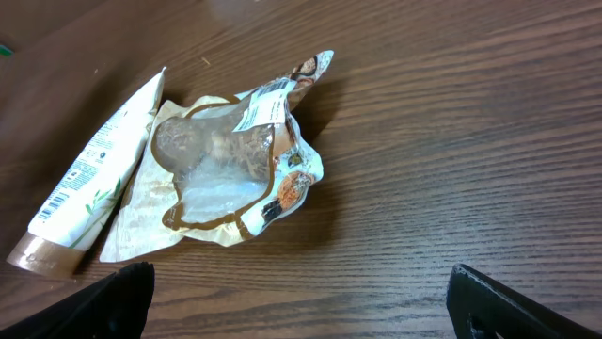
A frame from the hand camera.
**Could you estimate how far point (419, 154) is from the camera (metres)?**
0.187 metres.

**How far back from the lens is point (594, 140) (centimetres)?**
15.1 centimetres.

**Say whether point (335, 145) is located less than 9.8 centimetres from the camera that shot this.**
No.

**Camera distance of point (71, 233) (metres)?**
0.246 metres.

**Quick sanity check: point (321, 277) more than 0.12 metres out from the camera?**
Yes.

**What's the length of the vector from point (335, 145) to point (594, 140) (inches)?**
5.4 inches.

